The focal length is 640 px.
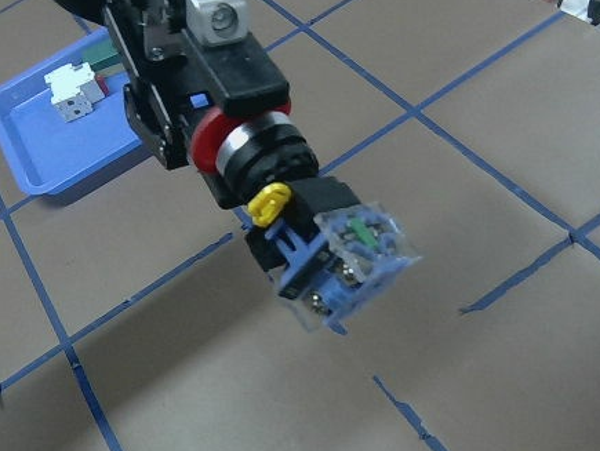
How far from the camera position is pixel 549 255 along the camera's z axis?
0.617 meters

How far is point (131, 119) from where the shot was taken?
10.88 inches

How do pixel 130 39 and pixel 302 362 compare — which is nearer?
pixel 130 39

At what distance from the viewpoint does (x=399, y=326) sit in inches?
23.93

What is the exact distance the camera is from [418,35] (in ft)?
2.774

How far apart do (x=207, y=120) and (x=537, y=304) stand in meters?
0.470

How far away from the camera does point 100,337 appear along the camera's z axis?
0.677 m

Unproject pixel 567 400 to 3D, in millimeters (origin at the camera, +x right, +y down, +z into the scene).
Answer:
(224, 147, 534)

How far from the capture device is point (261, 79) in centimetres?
20.5

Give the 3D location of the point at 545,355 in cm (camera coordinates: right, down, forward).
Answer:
(21.5, 11.4, 56.1)

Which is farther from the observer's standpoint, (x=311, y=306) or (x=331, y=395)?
(x=331, y=395)

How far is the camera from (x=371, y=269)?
177 millimetres

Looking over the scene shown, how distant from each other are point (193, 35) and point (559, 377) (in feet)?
1.512

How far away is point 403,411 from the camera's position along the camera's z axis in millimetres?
558

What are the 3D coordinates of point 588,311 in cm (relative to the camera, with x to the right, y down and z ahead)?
(25.8, 7.7, 57.6)

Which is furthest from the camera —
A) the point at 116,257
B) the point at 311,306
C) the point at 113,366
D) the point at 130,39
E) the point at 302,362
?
the point at 116,257

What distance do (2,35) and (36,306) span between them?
58.5 centimetres

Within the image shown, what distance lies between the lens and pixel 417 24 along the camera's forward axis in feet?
2.818

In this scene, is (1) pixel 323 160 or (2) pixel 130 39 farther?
(1) pixel 323 160

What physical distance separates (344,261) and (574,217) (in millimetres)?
527

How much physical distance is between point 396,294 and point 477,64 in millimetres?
330

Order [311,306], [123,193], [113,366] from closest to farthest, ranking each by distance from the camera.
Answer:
1. [311,306]
2. [113,366]
3. [123,193]

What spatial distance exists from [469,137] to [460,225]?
0.122 metres
